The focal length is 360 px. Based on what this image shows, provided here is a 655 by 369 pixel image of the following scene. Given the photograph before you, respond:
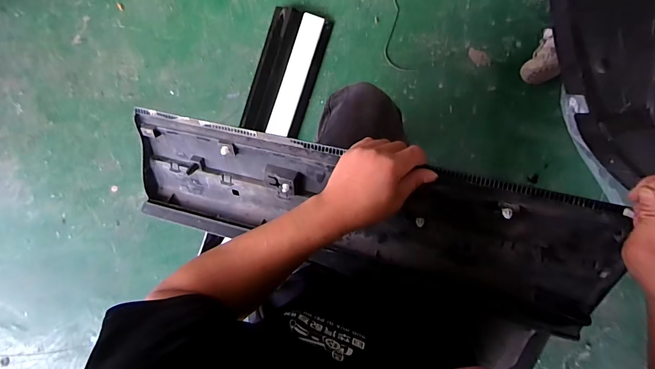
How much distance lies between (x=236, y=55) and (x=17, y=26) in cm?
85.3

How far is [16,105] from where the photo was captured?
4.263ft

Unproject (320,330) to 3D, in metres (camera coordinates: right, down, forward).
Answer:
(-0.007, 0.132, 0.324)

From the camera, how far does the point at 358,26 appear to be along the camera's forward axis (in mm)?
1202

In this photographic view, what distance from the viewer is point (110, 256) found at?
3.938 feet

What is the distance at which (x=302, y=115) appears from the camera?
118.7cm

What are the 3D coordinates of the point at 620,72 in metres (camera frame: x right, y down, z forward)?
(0.709, -0.271, 0.864)

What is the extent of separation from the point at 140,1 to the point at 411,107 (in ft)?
3.382

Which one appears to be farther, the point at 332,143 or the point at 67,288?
the point at 67,288

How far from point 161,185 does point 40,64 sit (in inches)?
43.19

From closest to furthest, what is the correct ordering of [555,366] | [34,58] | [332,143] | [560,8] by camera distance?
[332,143] → [560,8] → [555,366] → [34,58]

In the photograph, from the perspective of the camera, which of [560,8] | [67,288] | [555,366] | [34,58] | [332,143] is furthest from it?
[34,58]

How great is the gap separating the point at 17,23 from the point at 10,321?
1072mm

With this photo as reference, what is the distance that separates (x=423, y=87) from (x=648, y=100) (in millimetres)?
567

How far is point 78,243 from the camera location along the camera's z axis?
121.9 centimetres

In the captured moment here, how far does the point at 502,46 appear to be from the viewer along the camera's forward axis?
116.3cm

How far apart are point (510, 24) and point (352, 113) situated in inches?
33.79

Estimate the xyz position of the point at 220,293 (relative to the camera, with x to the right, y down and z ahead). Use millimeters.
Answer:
(-124, 126, 412)

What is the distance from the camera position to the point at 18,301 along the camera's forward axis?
1219mm

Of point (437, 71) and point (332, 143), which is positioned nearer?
point (332, 143)

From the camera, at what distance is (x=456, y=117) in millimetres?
1155

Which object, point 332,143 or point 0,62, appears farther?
point 0,62

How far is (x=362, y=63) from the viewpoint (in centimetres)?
119.6
